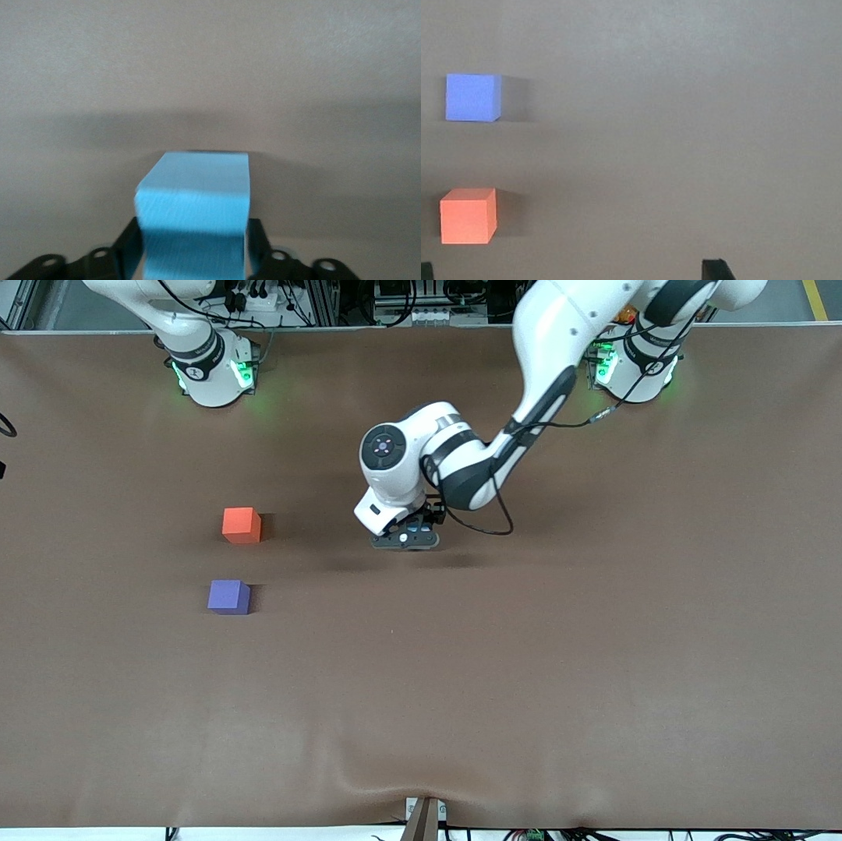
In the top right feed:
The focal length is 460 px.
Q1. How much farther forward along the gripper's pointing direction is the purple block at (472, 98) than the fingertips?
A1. Estimated 0.423m.

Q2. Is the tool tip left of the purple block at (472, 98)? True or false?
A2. false

